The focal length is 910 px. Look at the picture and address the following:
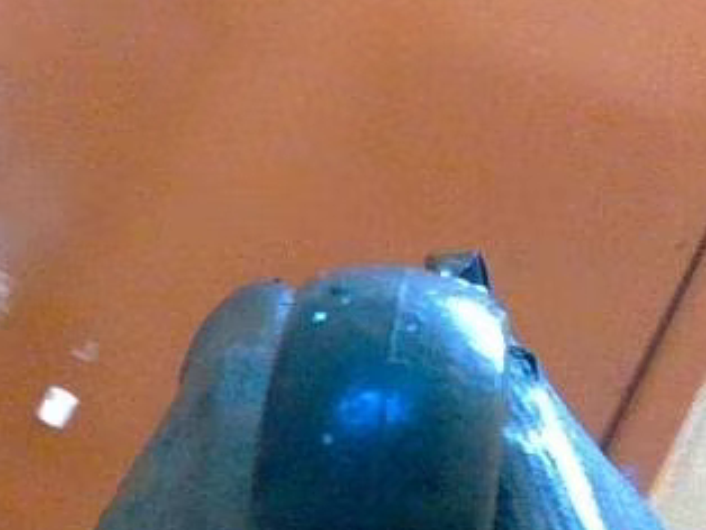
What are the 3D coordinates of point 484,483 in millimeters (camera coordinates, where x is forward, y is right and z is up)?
(61, 9, -14)

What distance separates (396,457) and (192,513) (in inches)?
0.65

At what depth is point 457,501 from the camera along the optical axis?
0.196 ft

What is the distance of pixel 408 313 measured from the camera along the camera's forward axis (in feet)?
0.207

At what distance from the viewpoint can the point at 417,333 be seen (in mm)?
62

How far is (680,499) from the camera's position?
28.24 inches

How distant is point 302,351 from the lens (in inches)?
2.43

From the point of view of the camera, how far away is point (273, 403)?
61 millimetres

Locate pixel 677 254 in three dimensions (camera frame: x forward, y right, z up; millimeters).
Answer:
(719, 248, 8)

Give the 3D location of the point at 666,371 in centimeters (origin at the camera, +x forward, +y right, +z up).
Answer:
(69.6, 23.1, -7.9)

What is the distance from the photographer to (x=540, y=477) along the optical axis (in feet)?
0.212

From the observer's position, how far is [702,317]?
27.75 inches

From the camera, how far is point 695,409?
738 mm
